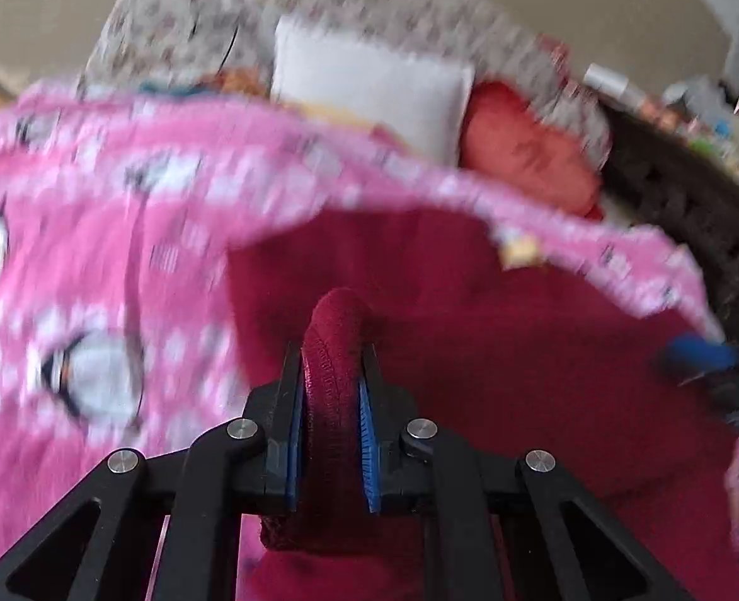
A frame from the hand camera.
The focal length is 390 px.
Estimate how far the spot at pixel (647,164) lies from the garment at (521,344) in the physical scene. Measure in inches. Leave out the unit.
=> 47.4
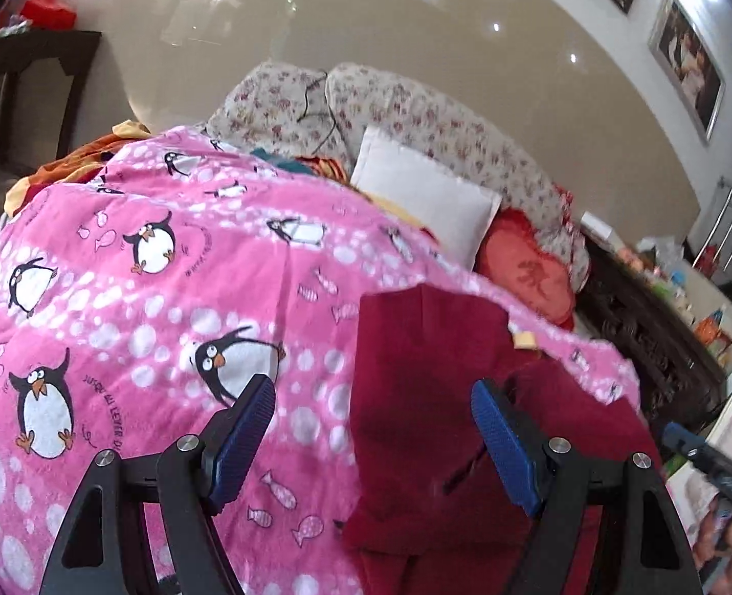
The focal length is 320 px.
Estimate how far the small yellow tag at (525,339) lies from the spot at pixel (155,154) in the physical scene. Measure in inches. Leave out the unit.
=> 18.9
